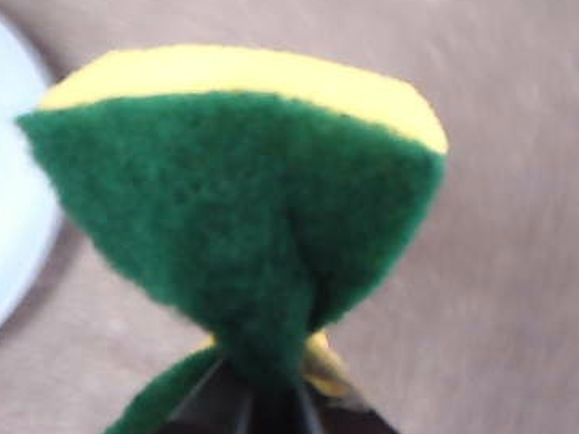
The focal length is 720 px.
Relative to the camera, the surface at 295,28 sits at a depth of 35 centimeters.
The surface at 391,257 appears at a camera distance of 12 centimeters.
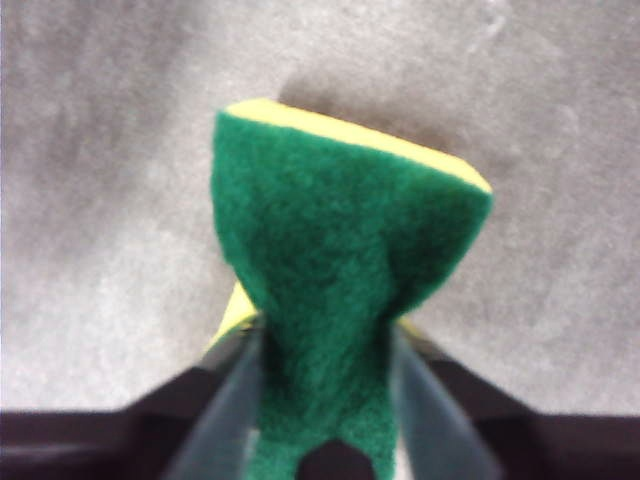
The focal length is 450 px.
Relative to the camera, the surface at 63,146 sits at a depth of 14 centimeters.
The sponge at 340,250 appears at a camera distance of 11 centimeters.
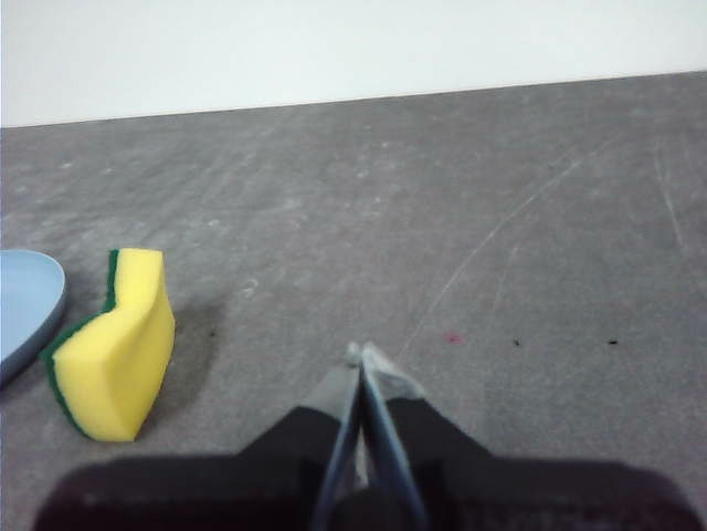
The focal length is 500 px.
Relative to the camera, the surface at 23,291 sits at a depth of 39 centimeters.
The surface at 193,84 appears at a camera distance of 78 centimeters.
